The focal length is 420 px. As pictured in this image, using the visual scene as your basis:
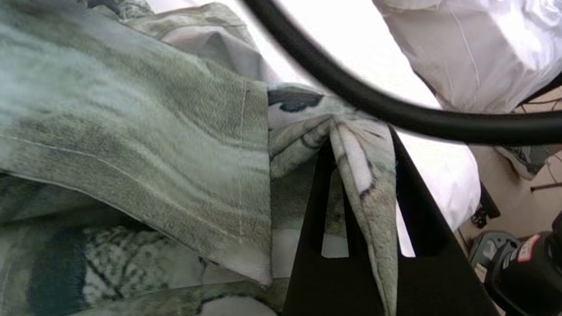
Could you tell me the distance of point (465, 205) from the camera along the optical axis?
0.556 m

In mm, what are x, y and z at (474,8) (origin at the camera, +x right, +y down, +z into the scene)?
(452, -351, 929)

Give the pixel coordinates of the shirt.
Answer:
(105, 126)

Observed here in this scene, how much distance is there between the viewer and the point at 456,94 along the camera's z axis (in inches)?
41.68

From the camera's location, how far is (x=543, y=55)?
96.2 cm

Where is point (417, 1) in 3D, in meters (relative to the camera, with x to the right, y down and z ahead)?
(0.318, -0.367, 0.942)

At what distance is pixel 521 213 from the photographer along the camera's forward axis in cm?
163.2

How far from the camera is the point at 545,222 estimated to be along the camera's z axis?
5.523 feet

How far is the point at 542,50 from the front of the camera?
3.138 ft

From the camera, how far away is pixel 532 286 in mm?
445

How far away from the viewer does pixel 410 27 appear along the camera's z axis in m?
1.042
